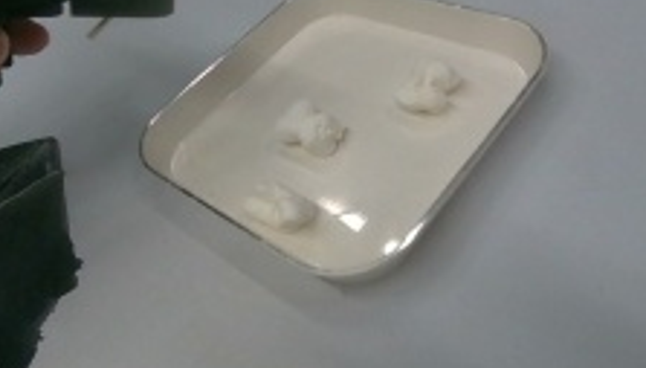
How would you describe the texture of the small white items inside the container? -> Lumpy and irregular
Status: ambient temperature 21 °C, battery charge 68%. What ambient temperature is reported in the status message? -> The reported ambient temperature is 21 °C.
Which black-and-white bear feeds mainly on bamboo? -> The giant panda
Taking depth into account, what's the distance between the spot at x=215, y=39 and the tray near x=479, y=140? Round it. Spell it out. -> Eighteen centimetres.
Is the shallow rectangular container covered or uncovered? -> The container is uncovered.
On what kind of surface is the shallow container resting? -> A plain, pale grey surface
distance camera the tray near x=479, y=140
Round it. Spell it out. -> Twenty-six centimetres.
